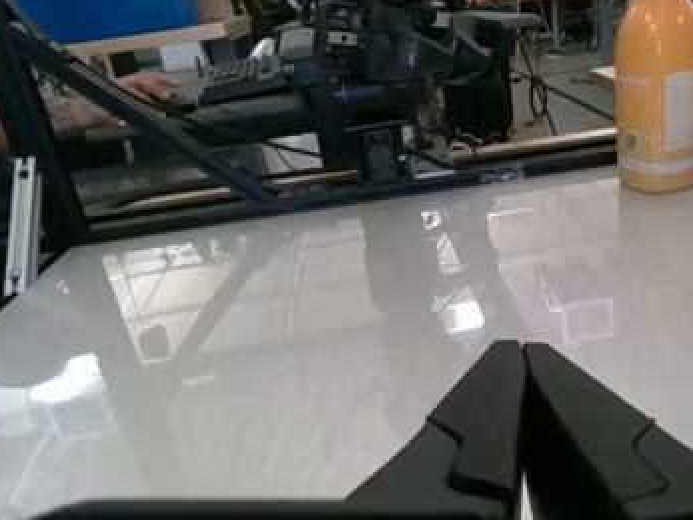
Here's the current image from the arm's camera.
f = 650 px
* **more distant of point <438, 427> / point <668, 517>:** Point <438, 427>
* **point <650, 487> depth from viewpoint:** 56 mm
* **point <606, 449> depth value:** 65 mm
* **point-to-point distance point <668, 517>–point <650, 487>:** 6 mm
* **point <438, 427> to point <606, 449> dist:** 18 mm
